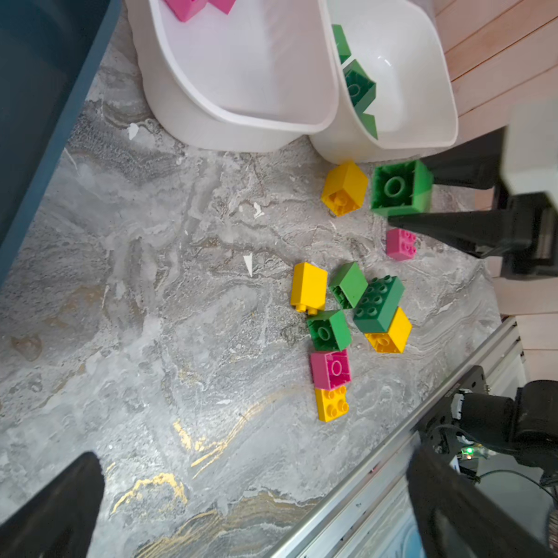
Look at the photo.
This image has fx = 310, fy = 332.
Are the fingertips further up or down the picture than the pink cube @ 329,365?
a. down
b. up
a

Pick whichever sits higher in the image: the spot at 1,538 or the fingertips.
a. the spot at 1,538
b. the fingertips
b

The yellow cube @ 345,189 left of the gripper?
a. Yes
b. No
b

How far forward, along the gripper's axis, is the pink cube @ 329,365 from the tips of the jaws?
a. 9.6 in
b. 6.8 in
b

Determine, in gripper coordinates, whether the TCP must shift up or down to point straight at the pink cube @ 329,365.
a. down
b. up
a

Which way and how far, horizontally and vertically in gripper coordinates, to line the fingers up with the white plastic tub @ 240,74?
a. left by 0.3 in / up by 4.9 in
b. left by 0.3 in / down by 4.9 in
a

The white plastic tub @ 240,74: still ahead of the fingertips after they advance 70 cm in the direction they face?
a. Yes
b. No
b

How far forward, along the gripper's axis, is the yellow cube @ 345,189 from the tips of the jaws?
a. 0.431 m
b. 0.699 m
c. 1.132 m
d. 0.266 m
d

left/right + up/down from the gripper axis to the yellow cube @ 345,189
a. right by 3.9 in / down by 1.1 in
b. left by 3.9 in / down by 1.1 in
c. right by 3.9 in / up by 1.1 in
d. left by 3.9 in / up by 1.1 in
c

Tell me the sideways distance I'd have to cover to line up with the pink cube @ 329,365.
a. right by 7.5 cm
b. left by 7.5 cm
a

